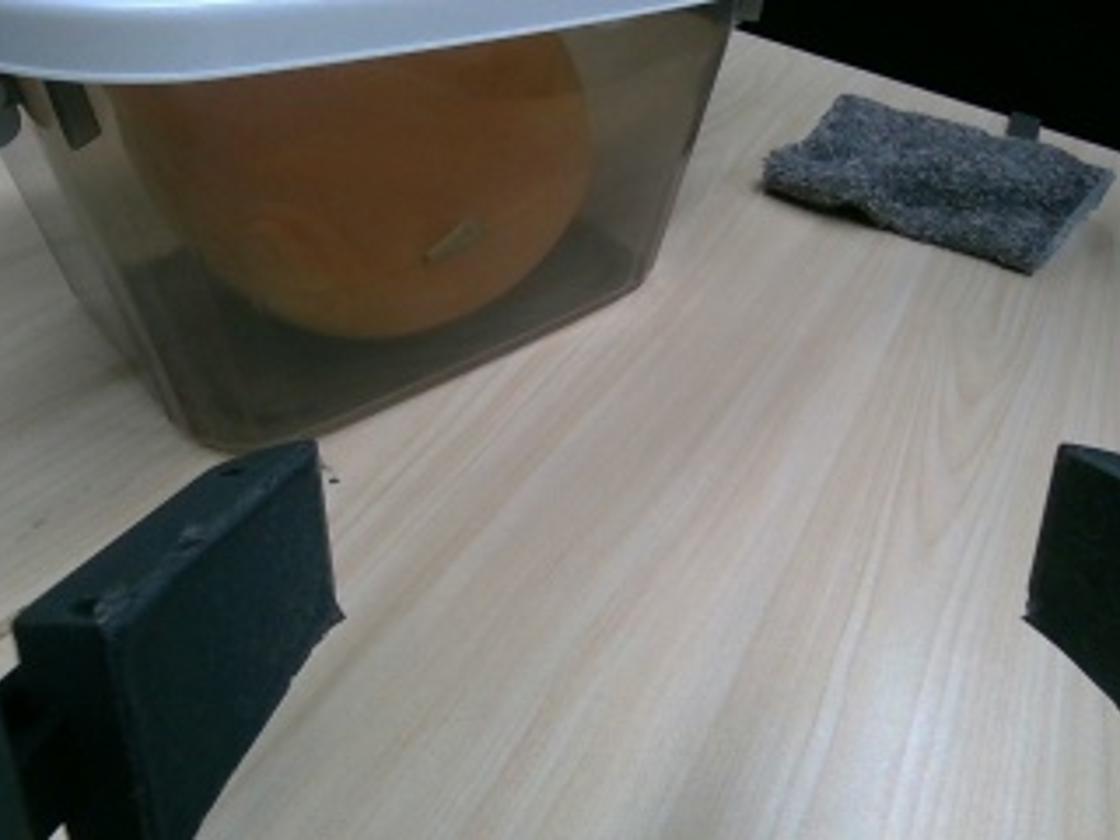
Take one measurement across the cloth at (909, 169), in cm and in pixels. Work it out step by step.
True span ~ 15.1 cm
Edge pixels: (805, 137), (1079, 222)
Apparent span = sqrt((1079 - 805)**2 + (222 - 137)**2) = 287 px
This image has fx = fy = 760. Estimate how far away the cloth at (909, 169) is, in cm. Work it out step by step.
Distance from the camera = focal length * true span / apparent span = 760 * 15.1 / 287 = 40.0 cm
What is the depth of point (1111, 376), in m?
0.325
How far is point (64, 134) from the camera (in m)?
0.142
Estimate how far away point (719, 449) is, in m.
0.262
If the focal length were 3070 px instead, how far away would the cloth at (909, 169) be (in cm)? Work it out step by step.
Distance from the camera = focal length * true span / apparent span = 3070 * 15.1 / 287 = 161.5 cm
